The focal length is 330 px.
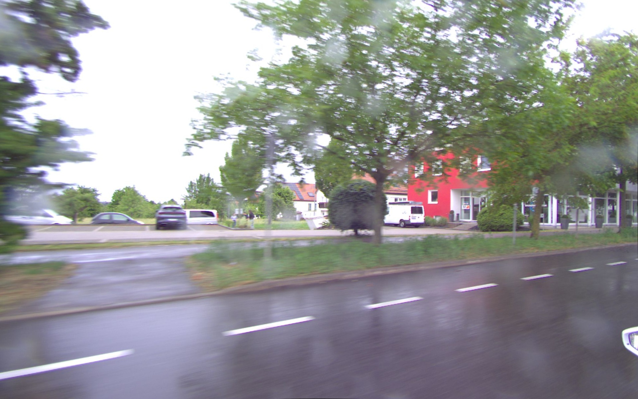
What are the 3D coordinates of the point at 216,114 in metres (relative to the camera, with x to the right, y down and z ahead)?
(-2.19, -1.75, 6.84)

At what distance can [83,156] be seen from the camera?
614 centimetres

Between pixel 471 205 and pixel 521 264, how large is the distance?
25.1 meters

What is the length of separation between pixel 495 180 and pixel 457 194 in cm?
2387

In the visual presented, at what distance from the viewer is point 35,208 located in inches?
257

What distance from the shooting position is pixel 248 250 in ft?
25.7

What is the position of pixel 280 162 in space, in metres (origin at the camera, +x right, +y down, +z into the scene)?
(-0.92, -0.86, 7.37)

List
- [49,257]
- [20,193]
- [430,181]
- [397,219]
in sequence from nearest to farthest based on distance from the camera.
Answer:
[20,193] → [49,257] → [430,181] → [397,219]

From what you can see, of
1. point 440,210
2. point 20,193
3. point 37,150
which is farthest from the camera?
point 440,210

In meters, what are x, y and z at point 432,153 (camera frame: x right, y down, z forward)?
(3.31, -1.38, 9.72)

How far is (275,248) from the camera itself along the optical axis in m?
7.42

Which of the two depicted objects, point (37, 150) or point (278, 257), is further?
point (278, 257)

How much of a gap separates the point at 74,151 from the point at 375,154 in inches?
244

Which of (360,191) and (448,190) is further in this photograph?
(448,190)

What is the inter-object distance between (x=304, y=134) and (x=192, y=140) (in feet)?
9.04

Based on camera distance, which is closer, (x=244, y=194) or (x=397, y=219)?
(x=244, y=194)

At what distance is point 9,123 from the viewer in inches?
233

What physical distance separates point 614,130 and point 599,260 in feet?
16.8

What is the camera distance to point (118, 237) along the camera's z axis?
12372 mm

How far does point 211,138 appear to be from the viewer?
293 inches

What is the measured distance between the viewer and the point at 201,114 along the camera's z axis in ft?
26.1

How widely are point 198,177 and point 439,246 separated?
50.0 metres

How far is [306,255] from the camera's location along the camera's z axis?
7.00m
